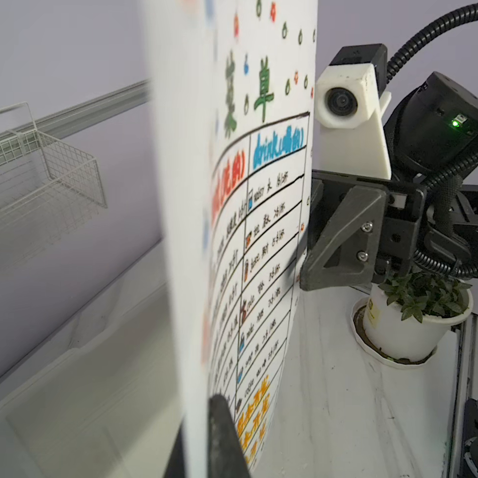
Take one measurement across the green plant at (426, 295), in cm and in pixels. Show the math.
Physical span ≈ 13.0 cm
Edge pixels: (387, 302), (462, 289)
Span in the image = √((462 − 387)² + (302 − 289)²) = 76 px
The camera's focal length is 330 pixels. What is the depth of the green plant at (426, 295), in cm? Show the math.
Depth = focal length × physical span ÷ span in the image = 330 × 13.0 ÷ 76 = 56.4 cm
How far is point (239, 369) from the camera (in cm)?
13.9
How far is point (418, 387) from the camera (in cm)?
62.0
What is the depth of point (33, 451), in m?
0.331
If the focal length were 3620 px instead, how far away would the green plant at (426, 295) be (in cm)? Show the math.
Depth = focal length × physical span ÷ span in the image = 3620 × 13.0 ÷ 76 = 619.2 cm
